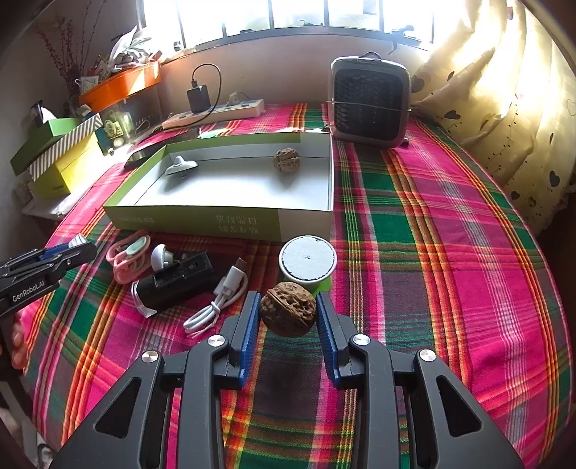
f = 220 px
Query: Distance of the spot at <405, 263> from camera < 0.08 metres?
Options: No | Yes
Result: No
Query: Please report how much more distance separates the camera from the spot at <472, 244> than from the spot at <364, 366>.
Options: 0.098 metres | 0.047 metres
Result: 0.098 metres
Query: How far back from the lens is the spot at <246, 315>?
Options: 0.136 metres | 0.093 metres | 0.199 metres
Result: 0.093 metres
